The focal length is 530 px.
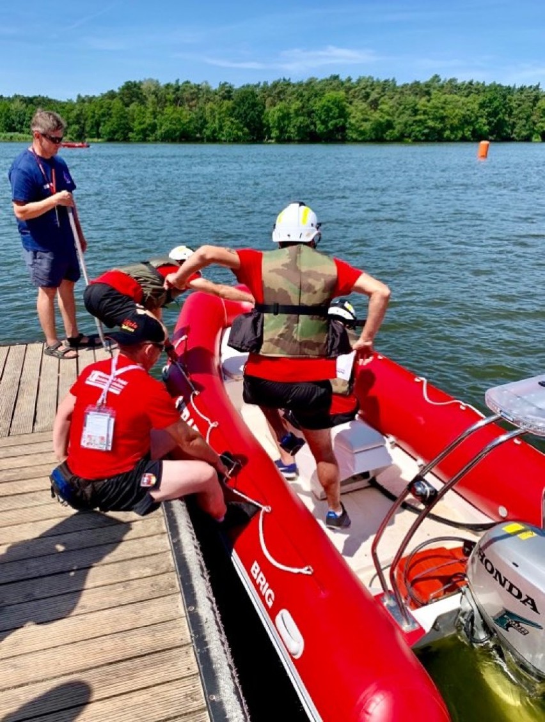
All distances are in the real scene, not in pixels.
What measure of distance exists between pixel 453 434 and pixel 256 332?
66.9 inches

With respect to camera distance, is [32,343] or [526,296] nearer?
[32,343]

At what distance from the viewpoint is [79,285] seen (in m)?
9.49

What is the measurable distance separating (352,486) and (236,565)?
1.05m

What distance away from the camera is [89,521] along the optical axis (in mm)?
2639

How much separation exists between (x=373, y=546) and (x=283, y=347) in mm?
975

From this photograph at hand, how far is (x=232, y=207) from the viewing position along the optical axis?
17453mm

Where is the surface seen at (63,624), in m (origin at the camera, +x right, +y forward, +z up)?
(-0.82, 2.08, -1.03)

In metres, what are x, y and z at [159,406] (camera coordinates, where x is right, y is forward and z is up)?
(-0.47, 2.21, -0.19)

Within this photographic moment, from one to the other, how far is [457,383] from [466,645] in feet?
14.8

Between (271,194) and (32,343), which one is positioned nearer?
(32,343)

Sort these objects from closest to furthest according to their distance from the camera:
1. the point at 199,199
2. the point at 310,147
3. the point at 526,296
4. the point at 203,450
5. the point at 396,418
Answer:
the point at 203,450 → the point at 396,418 → the point at 526,296 → the point at 199,199 → the point at 310,147

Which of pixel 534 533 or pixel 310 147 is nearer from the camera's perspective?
pixel 534 533

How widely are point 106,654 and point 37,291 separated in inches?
350

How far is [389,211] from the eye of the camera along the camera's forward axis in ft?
54.5

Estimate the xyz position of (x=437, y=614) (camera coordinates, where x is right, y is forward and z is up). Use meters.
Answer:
(0.70, 2.26, -1.08)

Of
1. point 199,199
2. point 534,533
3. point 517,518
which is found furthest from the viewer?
point 199,199

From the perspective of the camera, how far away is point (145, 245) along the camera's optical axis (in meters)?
12.4

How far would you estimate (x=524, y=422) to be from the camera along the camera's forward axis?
1710 millimetres

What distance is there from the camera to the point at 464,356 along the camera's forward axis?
23.6 feet

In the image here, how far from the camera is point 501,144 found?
58000mm

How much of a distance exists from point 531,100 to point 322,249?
2610 inches

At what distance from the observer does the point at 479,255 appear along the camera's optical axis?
11.7m
